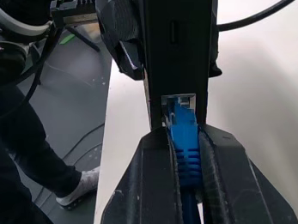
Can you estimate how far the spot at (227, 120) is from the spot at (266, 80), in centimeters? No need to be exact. 5cm.
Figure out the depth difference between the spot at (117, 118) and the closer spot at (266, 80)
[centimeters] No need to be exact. 6cm.
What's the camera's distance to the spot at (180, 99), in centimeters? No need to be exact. 10cm.
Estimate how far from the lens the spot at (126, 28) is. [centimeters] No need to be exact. 11cm.
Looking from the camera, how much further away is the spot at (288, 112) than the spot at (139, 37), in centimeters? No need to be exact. 15cm.
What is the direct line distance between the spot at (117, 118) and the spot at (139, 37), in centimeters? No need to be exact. 25cm.
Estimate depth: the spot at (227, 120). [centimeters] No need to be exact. 29cm.
